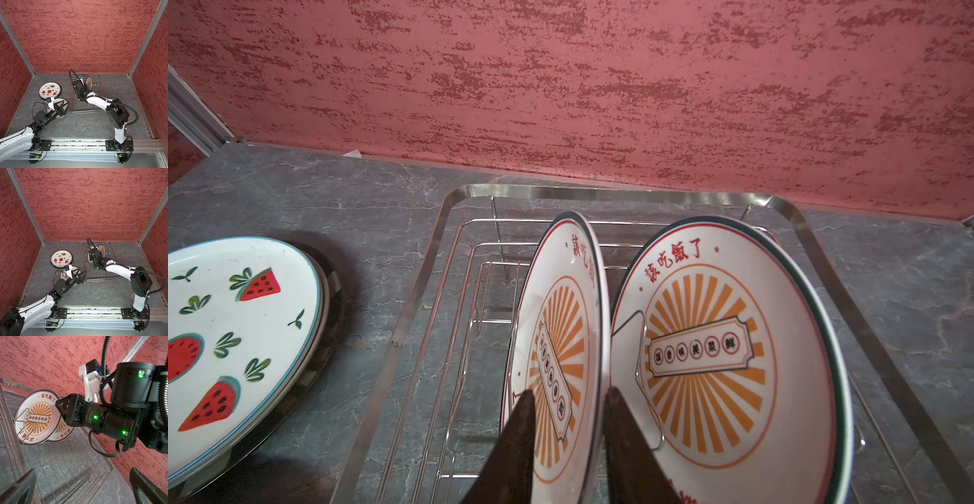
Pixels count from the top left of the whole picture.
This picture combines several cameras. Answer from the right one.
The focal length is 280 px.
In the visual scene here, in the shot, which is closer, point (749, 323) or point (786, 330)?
point (786, 330)

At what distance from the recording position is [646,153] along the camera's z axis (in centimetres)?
40.2

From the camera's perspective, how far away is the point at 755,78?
0.313 m

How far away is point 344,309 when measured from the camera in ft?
0.899

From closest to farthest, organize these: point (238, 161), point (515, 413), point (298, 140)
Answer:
point (515, 413) → point (238, 161) → point (298, 140)

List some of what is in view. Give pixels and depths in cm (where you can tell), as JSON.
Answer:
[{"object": "edge-on sunburst plate", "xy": [561, 313], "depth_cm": 19.2}, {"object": "dish rack", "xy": [603, 192]}]

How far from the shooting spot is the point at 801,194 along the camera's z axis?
427 millimetres

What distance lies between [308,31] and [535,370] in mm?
445

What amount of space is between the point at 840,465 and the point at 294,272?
0.411 m

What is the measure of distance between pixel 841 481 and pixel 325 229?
0.483 m

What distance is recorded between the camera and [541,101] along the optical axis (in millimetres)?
362

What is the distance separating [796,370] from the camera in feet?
0.407

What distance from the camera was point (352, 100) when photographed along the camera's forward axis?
39.5cm

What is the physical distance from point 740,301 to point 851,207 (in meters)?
0.444

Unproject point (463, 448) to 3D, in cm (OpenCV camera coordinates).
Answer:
(-8.5, 15.7, 23.3)

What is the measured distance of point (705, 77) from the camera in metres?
0.317

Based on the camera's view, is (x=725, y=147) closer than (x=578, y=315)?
No

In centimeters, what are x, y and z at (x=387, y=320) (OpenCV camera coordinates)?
(-18.4, 7.3, 29.1)
